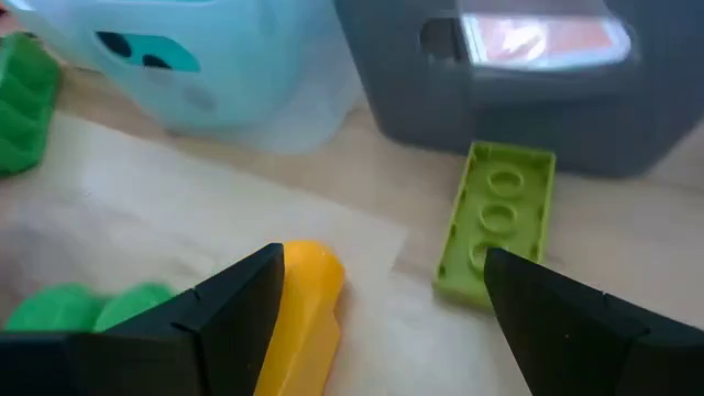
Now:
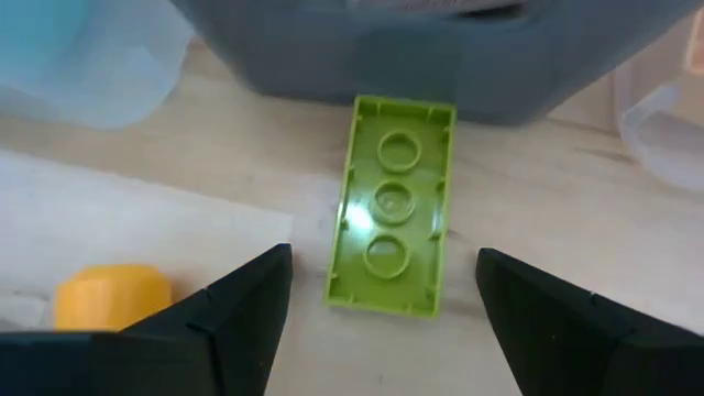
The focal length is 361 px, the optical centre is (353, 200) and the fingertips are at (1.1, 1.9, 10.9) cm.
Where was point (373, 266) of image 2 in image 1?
[476, 262]
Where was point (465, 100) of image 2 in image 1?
[568, 151]
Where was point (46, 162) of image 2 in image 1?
[239, 171]
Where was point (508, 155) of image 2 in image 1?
[612, 203]
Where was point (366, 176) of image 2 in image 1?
[476, 198]
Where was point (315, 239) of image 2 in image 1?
[427, 245]
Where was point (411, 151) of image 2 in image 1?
[516, 185]
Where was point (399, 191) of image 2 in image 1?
[505, 215]
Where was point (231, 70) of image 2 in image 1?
[375, 120]
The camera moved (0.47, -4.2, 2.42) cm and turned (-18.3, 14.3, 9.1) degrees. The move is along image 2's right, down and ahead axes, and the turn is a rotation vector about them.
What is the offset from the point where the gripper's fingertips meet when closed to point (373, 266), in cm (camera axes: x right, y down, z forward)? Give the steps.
Same point in image 1: (476, 262)
Lens distortion: small
Corrected for the turn = (476, 262) rotated by (18.3, -14.3, -9.1) degrees = (380, 133)
Parallax in y = 133 - 266 = -133 px
Pixels from centre = 133 - 200 = -67 px
Depth = (focal length × move down - pixels from centre × move ahead) / parallax = (361 × (-4.2) - (-67) × 2.42) / (-133) = (-1516.2 - (-162.14)) / (-133) = -1354.06 / (-133) = 10.2 cm
Right of the camera = (x - centre x) × depth / focal length = (373 - 353) × 10.2 / 361 = 0.6 cm
Down from the camera = (y - centre y) × depth / focal length = (266 - 200) × 10.2 / 361 = 1.9 cm
Offset = (right, down, depth) - fingertips = (0.6, 1.9, 10.2) - (1.1, 1.9, 10.9) = (-0.5, 0.0, -0.7) cm
Between the fingers? yes
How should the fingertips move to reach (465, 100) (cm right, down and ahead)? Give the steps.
Same point in image 1: (568, 151)
Lens distortion: small
Corrected for the turn = (568, 151) rotated by (18.3, -14.3, -9.1) degrees = (456, 9)
Parallax in y = 9 - 100 = -91 px
Pixels from centre = 9 - 200 = -191 px
Depth = (focal length × move down - pixels from centre × move ahead) / parallax = (361 × (-4.2) - (-191) × 2.42) / (-91) = (-1516.2 - (-462.22)) / (-91) = -1053.98 / (-91) = 11.6 cm
Right of the camera = (x - centre x) × depth / focal length = (465 - 353) × 11.6 / 361 = 3.6 cm
Down from the camera = (y - centre y) × depth / focal length = (100 - 200) × 11.6 / 361 = -3.2 cm
Offset = (right, down, depth) - fingertips = (3.6, -3.2, 11.6) - (1.1, 1.9, 10.9) = (2.5, -5.1, 0.7) cm
Between the fingers? no
